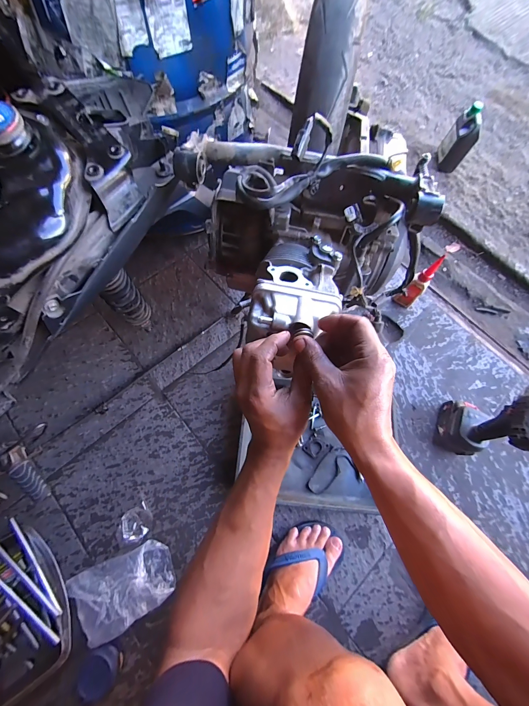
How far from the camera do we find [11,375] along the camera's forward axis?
0.40 meters

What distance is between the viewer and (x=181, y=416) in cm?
66.0

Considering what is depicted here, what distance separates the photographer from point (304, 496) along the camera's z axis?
0.61 meters

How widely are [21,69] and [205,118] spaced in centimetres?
33.5

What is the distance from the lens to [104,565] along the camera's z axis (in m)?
0.55

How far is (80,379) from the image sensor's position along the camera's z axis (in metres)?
0.68

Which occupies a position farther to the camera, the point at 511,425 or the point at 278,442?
the point at 511,425

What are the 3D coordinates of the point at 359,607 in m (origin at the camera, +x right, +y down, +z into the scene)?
(0.190, 0.506, 0.546)

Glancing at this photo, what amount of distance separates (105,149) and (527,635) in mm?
655

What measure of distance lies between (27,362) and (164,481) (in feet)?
1.20

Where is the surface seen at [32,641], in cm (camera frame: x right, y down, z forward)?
(-40.7, 50.6, 48.2)

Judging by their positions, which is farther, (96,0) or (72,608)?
(72,608)

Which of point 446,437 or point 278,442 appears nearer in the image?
point 278,442

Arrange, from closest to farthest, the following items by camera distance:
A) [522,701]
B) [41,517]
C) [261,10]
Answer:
[522,701], [41,517], [261,10]

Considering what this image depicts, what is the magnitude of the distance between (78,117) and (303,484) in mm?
746

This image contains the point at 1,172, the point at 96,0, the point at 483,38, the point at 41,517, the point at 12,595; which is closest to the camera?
the point at 1,172

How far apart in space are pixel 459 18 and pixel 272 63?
1033 mm

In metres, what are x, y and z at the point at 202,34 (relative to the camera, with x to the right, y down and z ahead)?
(-0.113, -0.582, 0.502)

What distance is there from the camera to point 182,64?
519 mm

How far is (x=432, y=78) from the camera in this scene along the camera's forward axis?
1256 mm

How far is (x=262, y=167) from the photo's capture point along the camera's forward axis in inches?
14.35

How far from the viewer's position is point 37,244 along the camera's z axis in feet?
1.07

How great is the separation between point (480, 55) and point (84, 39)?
6.004 feet
